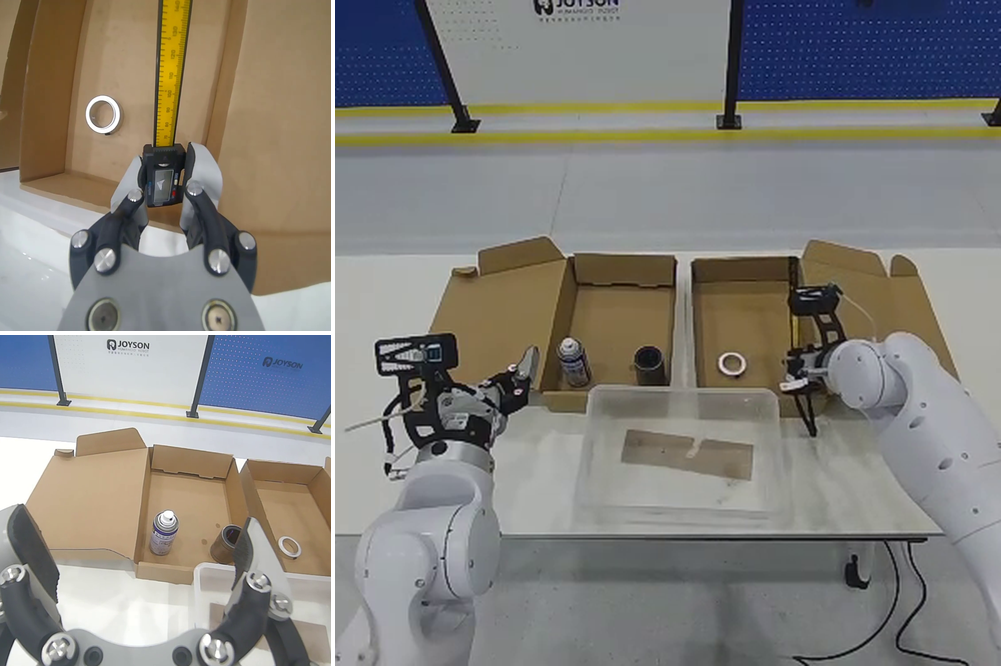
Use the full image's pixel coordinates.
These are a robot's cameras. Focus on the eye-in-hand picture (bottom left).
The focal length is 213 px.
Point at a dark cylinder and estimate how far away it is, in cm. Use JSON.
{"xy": [224, 544], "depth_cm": 38.0}
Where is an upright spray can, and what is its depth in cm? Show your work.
Location: (164, 533)
Edges: (152, 531), (175, 534)
Span in the image = sqrt((175 - 152)^2 + (534 - 531)^2) = 23 px
True span: about 4.0 cm
Distance from the camera = focal length * true span / span in the image = 213 * 4.0 / 23 = 37.0 cm
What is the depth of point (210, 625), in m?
0.354
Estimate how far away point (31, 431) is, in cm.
205.3
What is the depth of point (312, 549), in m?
0.453
